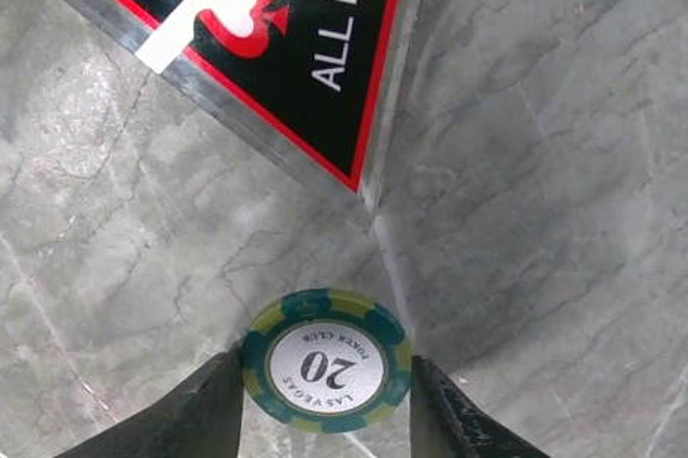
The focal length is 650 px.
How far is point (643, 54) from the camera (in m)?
0.11
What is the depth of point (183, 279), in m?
0.14
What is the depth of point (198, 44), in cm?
10.8
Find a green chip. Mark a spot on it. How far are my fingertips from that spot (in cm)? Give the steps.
Where the fingertips would meet: at (326, 370), depth ≈ 14.9 cm
Green chip: at (326, 349), depth ≈ 13.7 cm
Ahead = object depth - fingertip depth = 13.7 - 14.9 = -1.2 cm
Right of the fingertips ≈ 0.0 cm
Down from the fingertips ≈ -0.6 cm
Distance = sqrt(ahead^2 + right^2 + down^2) = sqrt((-1.2)^2 + 0.0^2 + (-0.6)^2) = 1.3 cm
